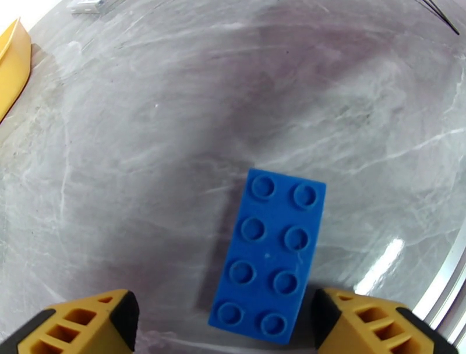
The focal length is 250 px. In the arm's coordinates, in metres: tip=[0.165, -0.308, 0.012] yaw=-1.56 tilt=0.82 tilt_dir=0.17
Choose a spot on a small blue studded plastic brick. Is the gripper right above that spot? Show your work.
Small blue studded plastic brick: pixel (262, 284)
Going straight down, the gripper lands at: (232, 302)
Gap right in the picture ≈ 0.012 m
Gap up in the picture ≈ 0.009 m
Picture right, in the arm's axes = (cos(yaw), sin(yaw)) = (cos(-1.56), sin(-1.56)) = (0.011, -1.000)
Picture up, in the arm's axes = (-sin(yaw), cos(yaw)) = (1.000, 0.011)
Move = gap right × picture right + gap up × picture up = 0.012 × (0.011, -1.000) + 0.009 × (1.000, 0.011) = (0.009, -0.012) m
Goal = tip + move = (0.165, -0.308) + (0.009, -0.012) = (0.174, -0.320) m
Distance to move = √(0.009² + (-0.012)²) = 0.015 m
Lined up (within 0.02 m)? 0.015 < 0.02, so yes
